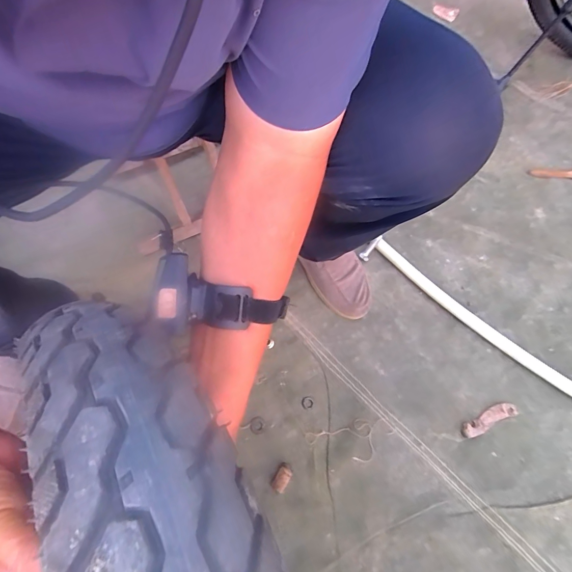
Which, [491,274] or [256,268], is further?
[491,274]

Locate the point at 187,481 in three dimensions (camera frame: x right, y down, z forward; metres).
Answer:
(-0.037, 0.072, 0.139)

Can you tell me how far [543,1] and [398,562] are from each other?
1.21 meters

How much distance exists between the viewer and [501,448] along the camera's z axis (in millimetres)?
598

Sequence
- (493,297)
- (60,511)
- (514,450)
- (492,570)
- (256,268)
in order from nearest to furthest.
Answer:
1. (60,511)
2. (256,268)
3. (492,570)
4. (514,450)
5. (493,297)

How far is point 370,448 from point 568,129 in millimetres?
876

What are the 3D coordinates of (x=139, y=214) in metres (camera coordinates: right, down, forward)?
(-0.299, -0.146, 0.709)

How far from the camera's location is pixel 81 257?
67.8cm

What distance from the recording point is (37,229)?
25.80 inches

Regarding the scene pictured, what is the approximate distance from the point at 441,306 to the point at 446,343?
2.64 inches

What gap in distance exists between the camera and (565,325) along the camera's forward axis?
2.232ft

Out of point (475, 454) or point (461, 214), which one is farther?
point (461, 214)

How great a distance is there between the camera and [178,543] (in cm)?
12.6

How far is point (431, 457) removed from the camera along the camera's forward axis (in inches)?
23.11

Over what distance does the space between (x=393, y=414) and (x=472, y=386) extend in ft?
0.47

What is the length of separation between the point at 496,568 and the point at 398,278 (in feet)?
1.43

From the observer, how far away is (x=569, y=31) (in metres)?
0.95

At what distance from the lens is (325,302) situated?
0.68 m

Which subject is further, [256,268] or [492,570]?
[492,570]

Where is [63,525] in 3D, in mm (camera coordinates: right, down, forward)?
(-77, 82, 125)

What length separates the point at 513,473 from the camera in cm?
58.6

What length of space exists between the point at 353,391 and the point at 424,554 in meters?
0.22

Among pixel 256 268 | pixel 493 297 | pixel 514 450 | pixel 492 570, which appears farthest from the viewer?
pixel 493 297
